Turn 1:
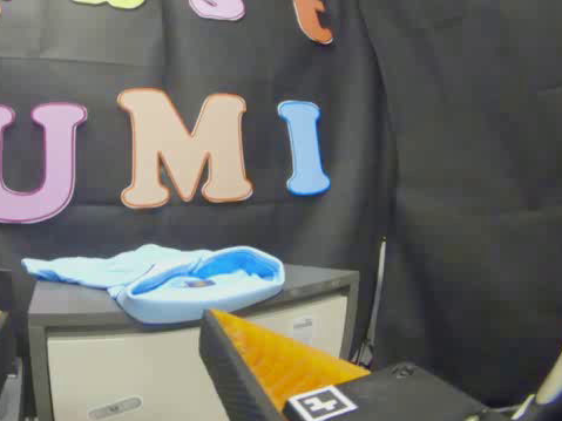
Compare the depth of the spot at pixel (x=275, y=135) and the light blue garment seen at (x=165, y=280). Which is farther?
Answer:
the spot at pixel (x=275, y=135)
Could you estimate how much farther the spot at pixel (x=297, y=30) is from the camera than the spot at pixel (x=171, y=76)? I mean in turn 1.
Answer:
28.7 cm
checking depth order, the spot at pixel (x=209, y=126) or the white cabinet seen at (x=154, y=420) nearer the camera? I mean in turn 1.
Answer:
the white cabinet seen at (x=154, y=420)
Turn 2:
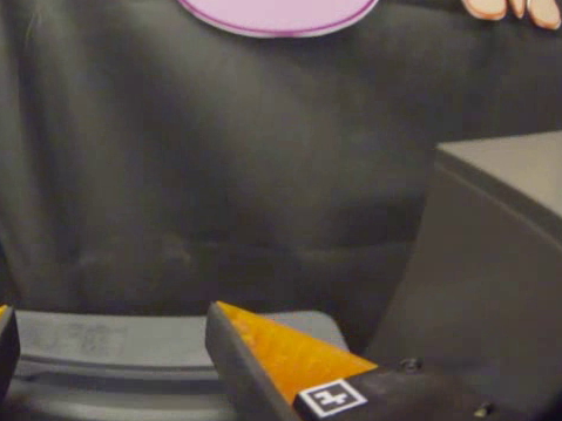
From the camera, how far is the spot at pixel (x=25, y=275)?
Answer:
33.3 cm
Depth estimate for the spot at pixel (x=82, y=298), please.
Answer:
35.3 cm
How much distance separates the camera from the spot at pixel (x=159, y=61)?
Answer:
26.0 cm
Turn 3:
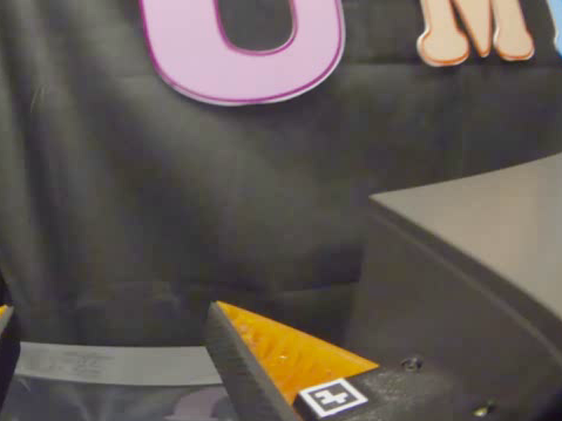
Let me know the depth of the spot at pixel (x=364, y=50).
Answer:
36.7 cm
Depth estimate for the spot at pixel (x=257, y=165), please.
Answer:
36.6 cm
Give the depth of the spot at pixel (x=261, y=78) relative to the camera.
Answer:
34.9 cm
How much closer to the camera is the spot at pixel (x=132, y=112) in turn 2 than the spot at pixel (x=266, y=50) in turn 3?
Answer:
7.3 cm
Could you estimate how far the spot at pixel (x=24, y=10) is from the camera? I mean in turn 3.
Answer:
26.6 cm
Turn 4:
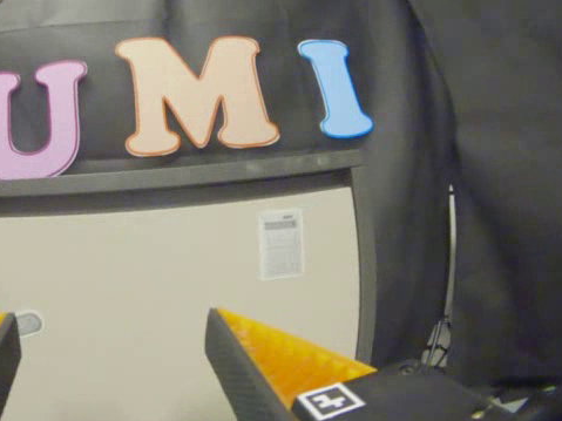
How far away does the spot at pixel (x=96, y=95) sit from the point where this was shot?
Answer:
62.8 cm
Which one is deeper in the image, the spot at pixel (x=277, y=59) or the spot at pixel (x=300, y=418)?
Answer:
the spot at pixel (x=277, y=59)
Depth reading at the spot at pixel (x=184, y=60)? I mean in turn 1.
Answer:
83.0 cm
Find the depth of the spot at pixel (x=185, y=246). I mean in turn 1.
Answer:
82.3 cm
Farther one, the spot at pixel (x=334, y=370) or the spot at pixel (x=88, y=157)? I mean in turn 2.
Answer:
the spot at pixel (x=88, y=157)
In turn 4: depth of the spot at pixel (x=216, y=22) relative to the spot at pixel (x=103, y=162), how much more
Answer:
12.2 cm
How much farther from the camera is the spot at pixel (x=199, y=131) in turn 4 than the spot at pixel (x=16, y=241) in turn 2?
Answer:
38.7 cm
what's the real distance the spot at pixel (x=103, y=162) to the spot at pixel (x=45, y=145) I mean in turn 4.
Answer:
11.6 cm
